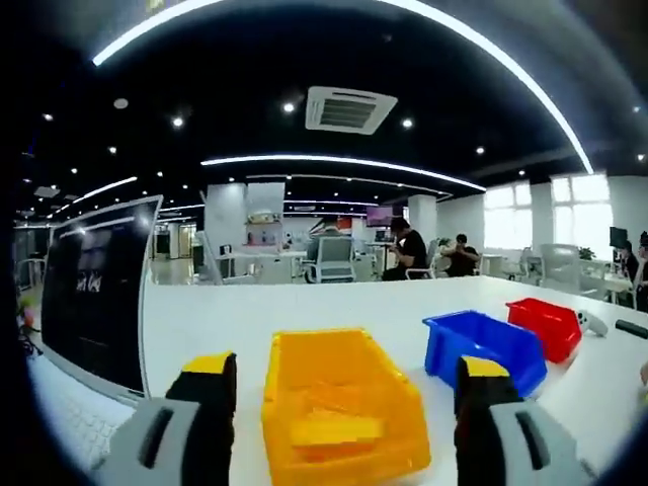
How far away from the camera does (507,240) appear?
392.3 cm

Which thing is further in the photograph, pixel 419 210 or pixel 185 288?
pixel 419 210

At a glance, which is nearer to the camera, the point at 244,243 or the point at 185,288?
the point at 185,288

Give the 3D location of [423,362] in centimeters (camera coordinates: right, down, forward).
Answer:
(13.6, 16.1, 29.5)

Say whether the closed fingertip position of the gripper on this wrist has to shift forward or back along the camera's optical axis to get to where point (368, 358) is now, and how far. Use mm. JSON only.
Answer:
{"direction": "forward", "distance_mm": 96}

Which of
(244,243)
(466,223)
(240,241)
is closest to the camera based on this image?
(244,243)

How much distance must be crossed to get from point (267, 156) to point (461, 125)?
10.808 feet

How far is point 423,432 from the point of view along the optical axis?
0.105 meters

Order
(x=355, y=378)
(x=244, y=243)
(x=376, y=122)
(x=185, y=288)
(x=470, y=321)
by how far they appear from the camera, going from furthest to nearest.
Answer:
(x=244, y=243), (x=376, y=122), (x=185, y=288), (x=470, y=321), (x=355, y=378)

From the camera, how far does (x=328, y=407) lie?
201 millimetres

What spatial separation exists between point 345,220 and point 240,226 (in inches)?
96.36

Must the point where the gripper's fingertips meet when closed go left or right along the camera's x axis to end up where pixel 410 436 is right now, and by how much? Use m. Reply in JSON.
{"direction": "right", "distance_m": 0.056}

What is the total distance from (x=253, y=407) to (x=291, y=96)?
2.754 m

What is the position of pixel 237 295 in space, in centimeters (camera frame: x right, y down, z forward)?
(-36.1, 11.9, 69.7)

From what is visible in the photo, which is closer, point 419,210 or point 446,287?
point 446,287

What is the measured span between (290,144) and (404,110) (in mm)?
1936

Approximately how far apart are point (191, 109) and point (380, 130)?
2.727 m

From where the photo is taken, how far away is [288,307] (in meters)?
0.588

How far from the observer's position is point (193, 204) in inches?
159.92

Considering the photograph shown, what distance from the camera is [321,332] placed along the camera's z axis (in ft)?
0.805

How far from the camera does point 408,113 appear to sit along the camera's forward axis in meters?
2.311

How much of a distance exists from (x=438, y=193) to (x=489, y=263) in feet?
8.460

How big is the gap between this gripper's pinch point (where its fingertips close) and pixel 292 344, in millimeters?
132

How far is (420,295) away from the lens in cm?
72.9

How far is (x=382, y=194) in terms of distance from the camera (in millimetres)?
5206

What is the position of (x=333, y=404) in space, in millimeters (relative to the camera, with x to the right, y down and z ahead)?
(-6, 163, 206)

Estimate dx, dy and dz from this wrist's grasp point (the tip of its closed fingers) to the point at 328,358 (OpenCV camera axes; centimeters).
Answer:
(-1.0, 6.8, 11.8)
